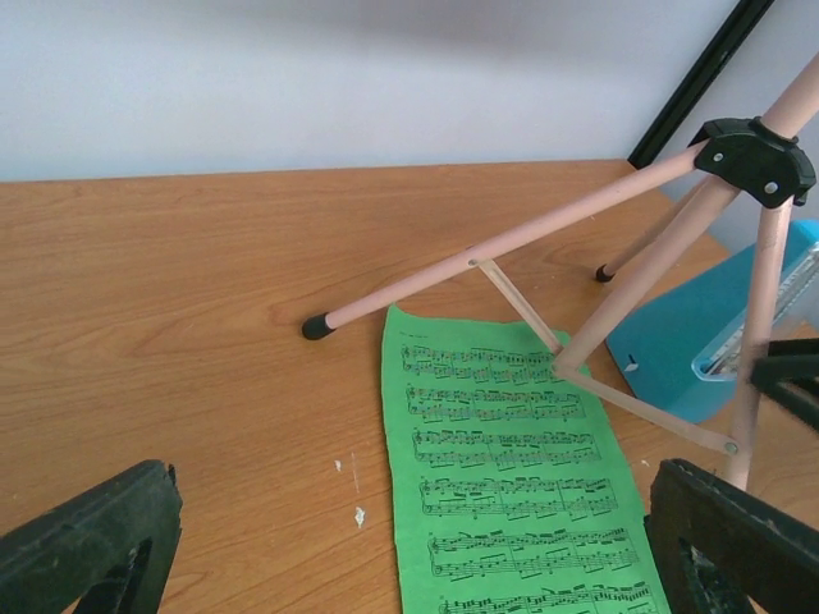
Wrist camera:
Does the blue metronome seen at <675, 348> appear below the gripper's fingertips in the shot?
No.
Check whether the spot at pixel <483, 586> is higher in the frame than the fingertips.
No.
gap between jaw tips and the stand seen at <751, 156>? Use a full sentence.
The straight-line distance between the gripper tips and the stand seen at <751, 156> is 27.5 cm.
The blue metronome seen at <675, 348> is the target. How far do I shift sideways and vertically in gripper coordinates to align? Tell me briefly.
You'd move 24.1 cm to the right and 15.2 cm down.
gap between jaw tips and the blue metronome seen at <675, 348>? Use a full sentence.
The straight-line distance between the gripper tips and the blue metronome seen at <675, 348> is 43.4 cm.
